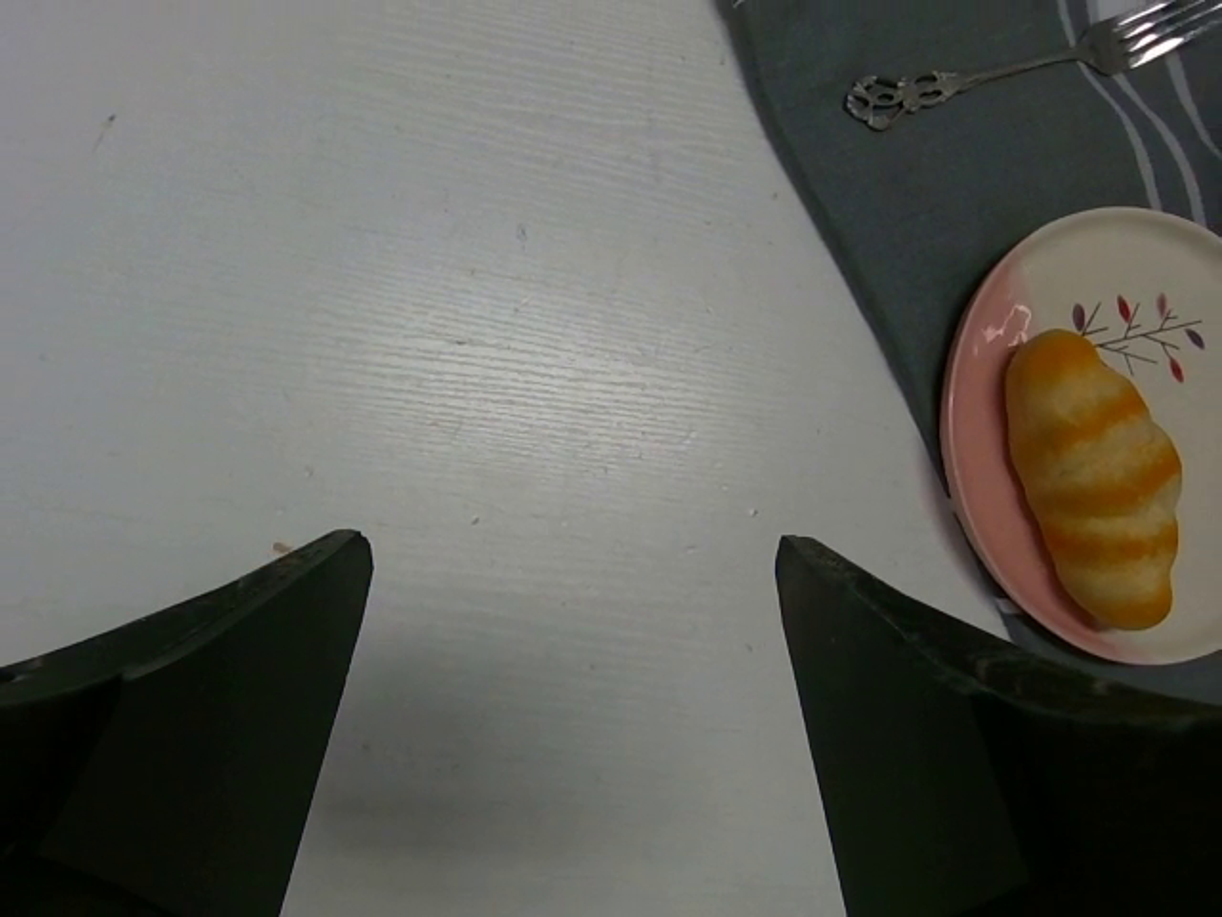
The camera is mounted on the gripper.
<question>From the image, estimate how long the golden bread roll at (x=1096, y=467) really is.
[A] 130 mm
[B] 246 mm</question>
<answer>A</answer>
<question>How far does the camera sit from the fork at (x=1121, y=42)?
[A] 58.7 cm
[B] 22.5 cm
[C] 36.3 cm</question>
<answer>C</answer>
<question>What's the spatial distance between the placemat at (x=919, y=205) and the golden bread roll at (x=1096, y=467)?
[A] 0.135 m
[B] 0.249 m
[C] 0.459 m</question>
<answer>A</answer>
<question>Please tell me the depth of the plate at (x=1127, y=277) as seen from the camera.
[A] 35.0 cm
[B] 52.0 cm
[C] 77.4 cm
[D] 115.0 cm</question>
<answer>A</answer>
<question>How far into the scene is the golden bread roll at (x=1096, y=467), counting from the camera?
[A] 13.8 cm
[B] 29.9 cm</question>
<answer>B</answer>
